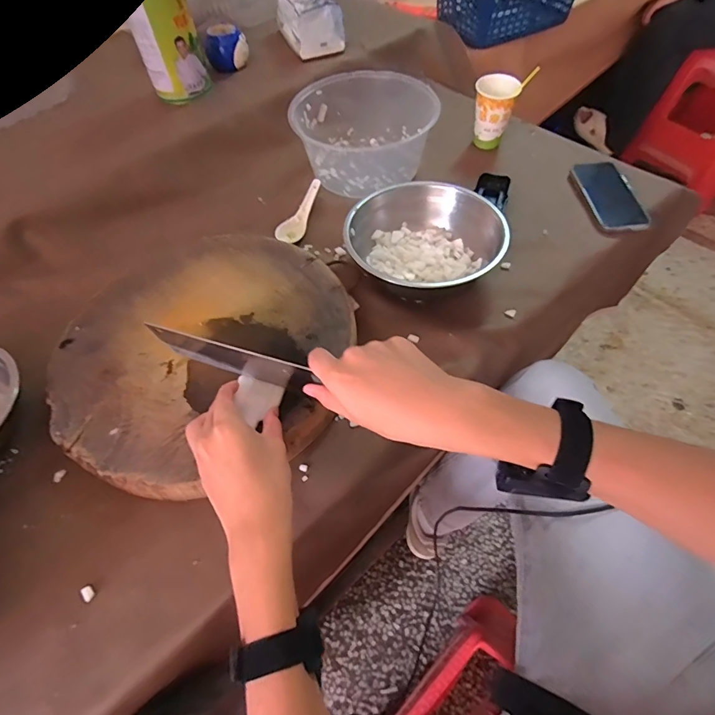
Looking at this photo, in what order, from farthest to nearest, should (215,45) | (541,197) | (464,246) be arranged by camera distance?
(215,45)
(541,197)
(464,246)

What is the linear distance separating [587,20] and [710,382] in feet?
3.602

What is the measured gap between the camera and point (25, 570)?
417mm

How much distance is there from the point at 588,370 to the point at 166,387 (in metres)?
1.226

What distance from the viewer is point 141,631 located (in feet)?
1.275

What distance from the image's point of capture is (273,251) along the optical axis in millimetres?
590

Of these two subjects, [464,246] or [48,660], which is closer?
[48,660]

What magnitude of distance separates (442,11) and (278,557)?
1200 mm

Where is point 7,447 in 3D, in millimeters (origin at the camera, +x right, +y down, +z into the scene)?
(-403, 104, 492)

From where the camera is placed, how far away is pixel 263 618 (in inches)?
11.87

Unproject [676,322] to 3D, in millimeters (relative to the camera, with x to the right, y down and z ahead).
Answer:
(1030, -112, 1379)

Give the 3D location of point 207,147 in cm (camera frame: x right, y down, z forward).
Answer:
(-24.8, -34.6, 70.4)

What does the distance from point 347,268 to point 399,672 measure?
0.850 meters

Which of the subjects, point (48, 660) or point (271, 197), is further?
point (271, 197)

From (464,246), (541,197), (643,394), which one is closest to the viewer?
(464,246)

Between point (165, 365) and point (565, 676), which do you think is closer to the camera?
point (565, 676)

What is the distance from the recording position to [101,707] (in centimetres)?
35.6

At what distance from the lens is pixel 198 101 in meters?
0.764

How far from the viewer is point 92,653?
377 millimetres

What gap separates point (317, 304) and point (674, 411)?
116.2cm

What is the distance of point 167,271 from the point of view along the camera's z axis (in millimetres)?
584

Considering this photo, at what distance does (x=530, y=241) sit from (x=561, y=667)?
51.5cm

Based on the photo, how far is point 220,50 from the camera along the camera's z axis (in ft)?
2.580
